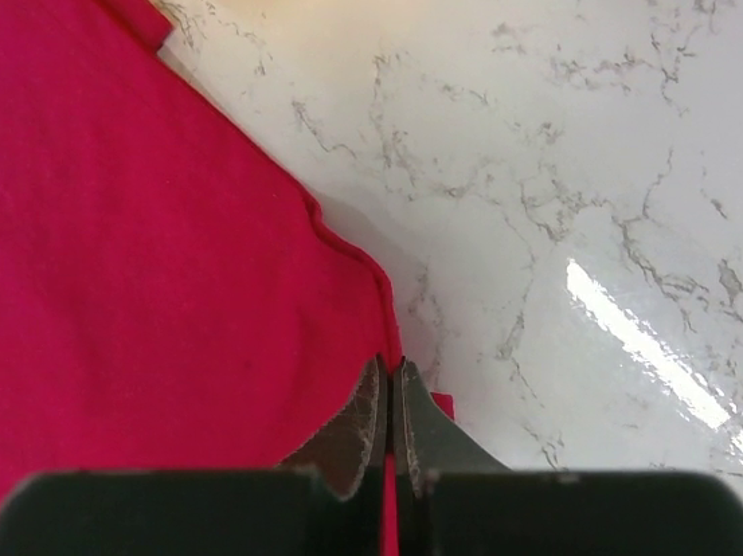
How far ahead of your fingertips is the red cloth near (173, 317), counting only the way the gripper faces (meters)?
0.037
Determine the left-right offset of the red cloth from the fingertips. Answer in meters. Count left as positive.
+0.079
